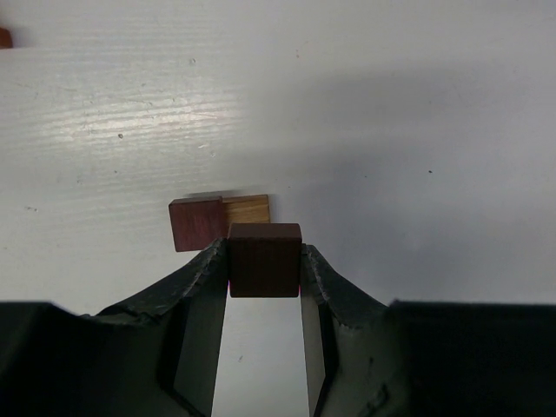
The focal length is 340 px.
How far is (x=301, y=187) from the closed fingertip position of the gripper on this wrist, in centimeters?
8.6

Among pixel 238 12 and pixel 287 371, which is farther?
pixel 287 371

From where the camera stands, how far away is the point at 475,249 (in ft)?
0.805

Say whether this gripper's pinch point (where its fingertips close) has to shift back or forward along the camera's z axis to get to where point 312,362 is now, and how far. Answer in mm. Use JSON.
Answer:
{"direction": "back", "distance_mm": 56}

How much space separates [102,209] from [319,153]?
5.76 inches

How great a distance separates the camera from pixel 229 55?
0.664ft

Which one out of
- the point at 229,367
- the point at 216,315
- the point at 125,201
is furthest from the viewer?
the point at 229,367

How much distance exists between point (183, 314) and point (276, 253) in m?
0.064

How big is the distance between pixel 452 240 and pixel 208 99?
0.192m

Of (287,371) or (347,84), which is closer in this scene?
(347,84)

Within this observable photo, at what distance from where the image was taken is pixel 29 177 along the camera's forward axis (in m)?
0.214

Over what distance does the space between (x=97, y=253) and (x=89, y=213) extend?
0.092 ft

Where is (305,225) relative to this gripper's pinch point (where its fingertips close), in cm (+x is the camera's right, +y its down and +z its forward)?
(2.5, -0.7, 8.4)

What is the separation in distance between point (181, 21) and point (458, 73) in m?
0.172

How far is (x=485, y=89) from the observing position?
0.216 meters

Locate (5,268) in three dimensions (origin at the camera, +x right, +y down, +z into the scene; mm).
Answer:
(-185, 38, 229)

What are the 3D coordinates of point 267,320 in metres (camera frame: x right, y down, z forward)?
(-0.008, 0.080, 0.251)

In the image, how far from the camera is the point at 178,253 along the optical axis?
233 millimetres

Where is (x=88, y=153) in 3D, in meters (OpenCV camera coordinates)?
(-0.119, -0.037, 0.212)

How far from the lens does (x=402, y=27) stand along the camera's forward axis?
8.01 inches

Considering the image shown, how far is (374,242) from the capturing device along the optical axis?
23.9cm

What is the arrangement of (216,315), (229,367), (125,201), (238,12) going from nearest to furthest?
(216,315) → (238,12) → (125,201) → (229,367)

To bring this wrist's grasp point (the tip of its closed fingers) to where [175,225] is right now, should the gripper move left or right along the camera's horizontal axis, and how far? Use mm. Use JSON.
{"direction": "left", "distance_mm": 54}

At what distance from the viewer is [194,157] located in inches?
8.54

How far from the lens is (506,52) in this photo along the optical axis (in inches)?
8.29

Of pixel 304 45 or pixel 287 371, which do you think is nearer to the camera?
pixel 304 45

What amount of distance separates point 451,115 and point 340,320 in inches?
7.94
